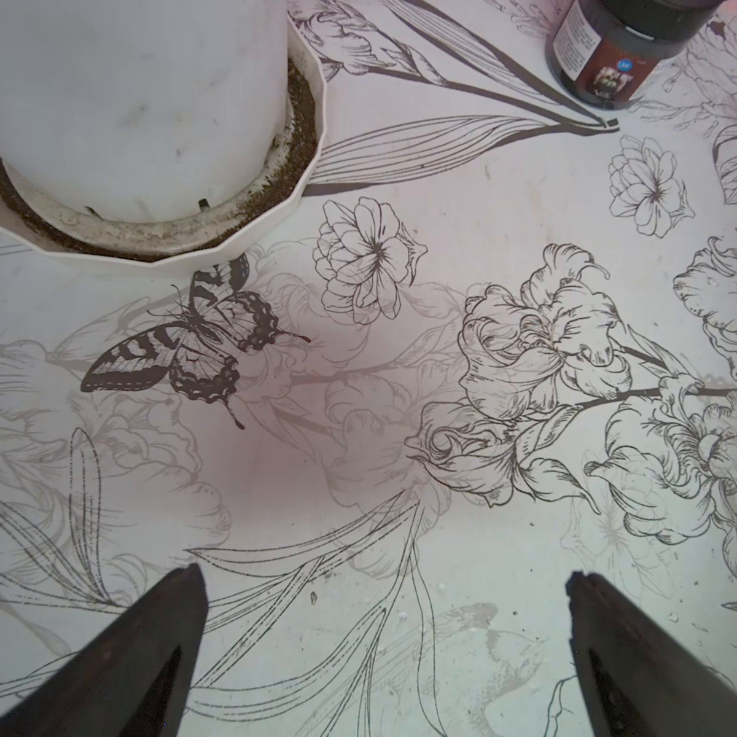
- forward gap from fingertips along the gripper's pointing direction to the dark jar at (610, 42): 21.0 centimeters
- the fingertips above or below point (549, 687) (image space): above
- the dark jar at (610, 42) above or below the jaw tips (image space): above
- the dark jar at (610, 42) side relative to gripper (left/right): right
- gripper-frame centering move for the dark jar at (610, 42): right: 11.9 centimeters; up: 13.2 centimeters
